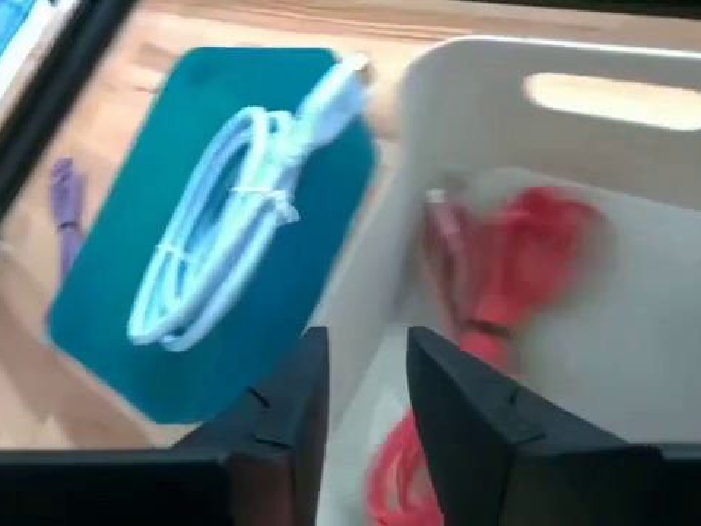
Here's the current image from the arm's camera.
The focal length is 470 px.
Could you check if the spot at pixel (662, 158) is closer to the camera than 0.1 m? Write 1 for yes and 0 for no.

0

Could you check if the spot at pixel (97, 95) is closer to the camera than 0.26 m? Write 1 for yes and 0 for no.

0

Could you check if the spot at pixel (178, 316) is closer to the camera than 0.4 m? Write 1 for yes and 0 for no.

1

Could you check if the spot at pixel (460, 335) is closer to the camera than 0.1 m? Write 1 for yes and 0 for no.

0

Could you check if the spot at pixel (424, 157) is closer to the camera than 0.3 m? Write 1 for yes and 0 for no.

1

Could you check if the spot at pixel (9, 170) is closer to the camera than 0.8 m? Write 1 for yes and 0 for no.

1

